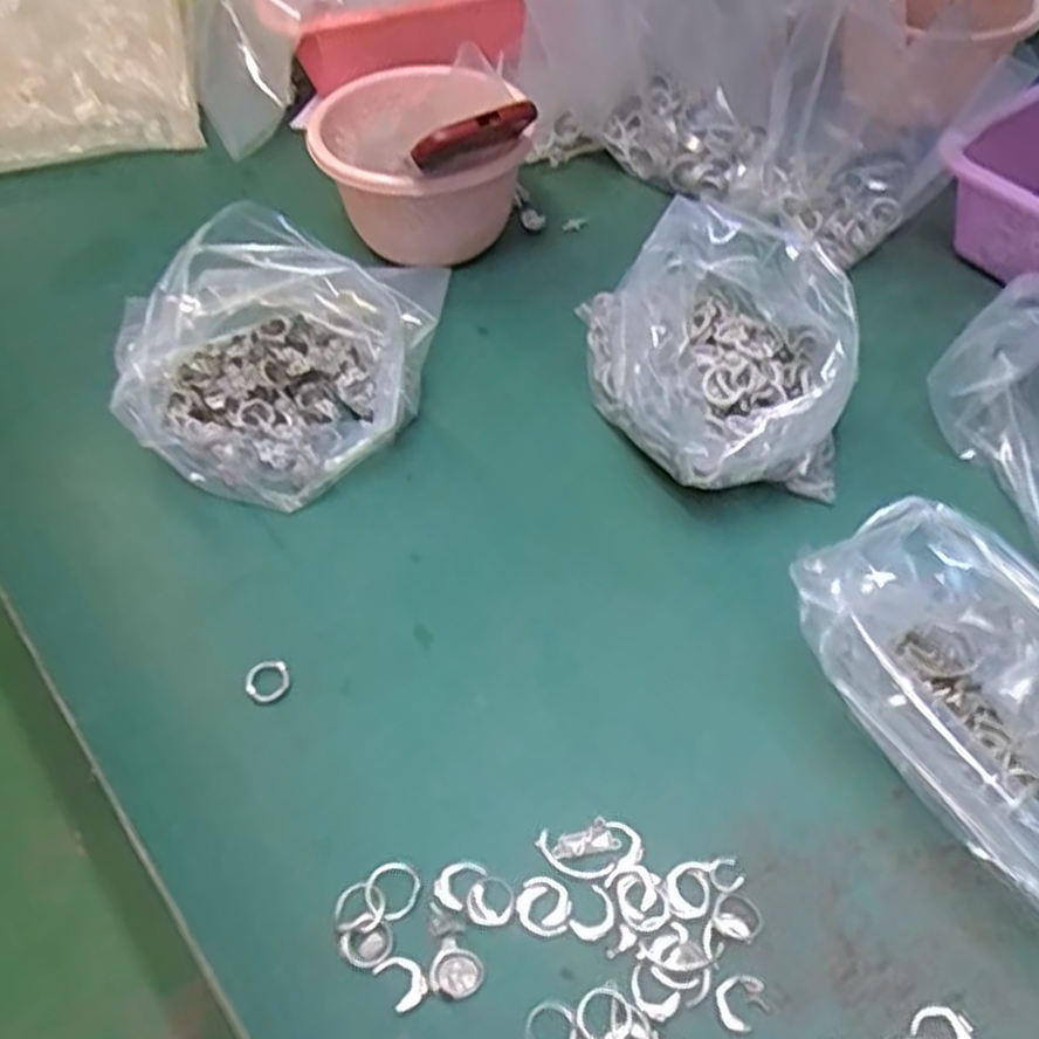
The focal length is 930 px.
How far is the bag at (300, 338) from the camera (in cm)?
54.6
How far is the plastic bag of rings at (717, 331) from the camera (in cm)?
50.4
